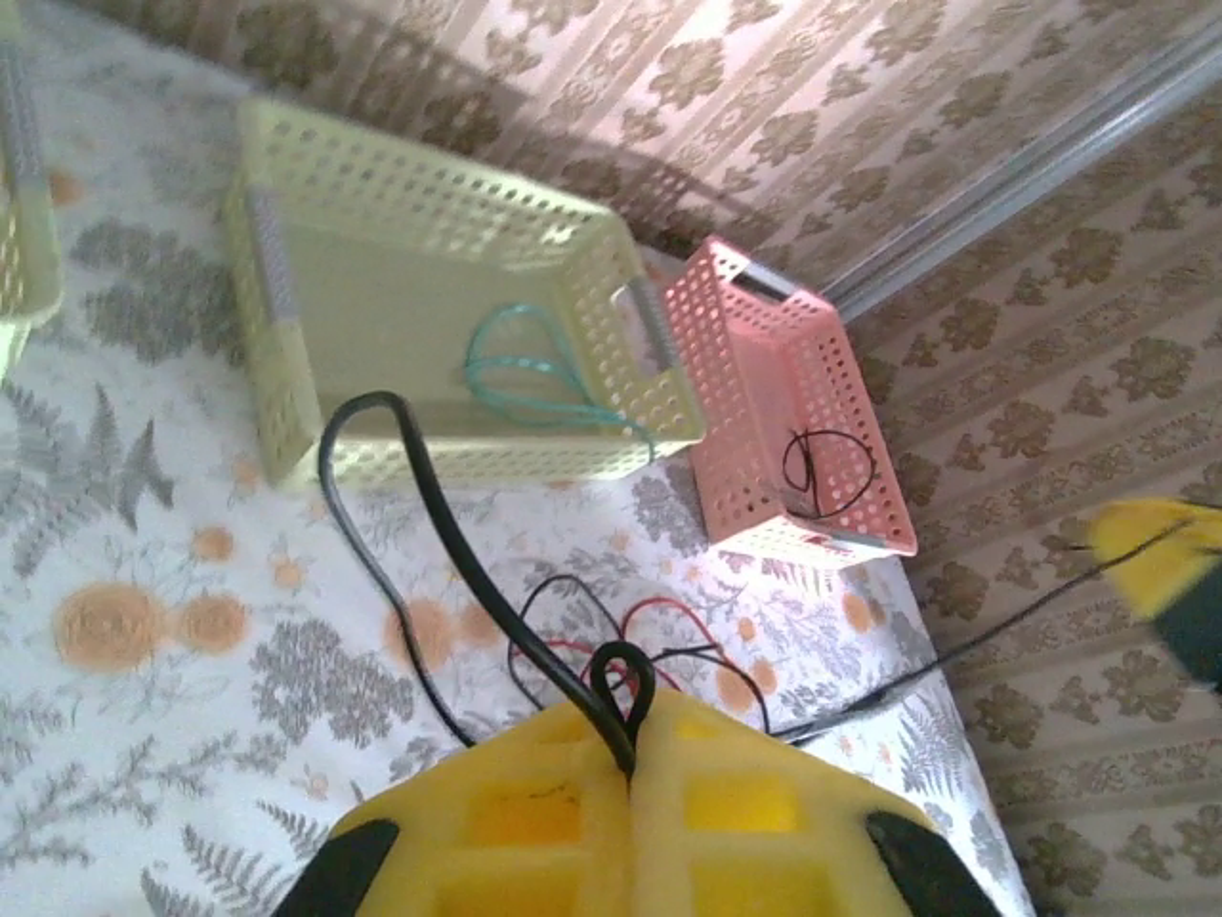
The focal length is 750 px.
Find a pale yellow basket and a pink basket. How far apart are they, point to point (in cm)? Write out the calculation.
Pale yellow basket: pixel (379, 243), depth: about 52.0 cm
Pink basket: pixel (770, 363), depth: about 82.2 cm
Gap across the image: about 33.9 cm
Depth gap = 82.2 - 52.0 = 30.2 cm
Straight-line distance = sqrt(gap across the image^2 + depth gap^2) = sqrt(33.9^2 + 30.2^2) = 45.4 cm
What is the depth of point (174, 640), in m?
0.334
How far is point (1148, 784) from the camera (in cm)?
70.2
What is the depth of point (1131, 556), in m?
0.276
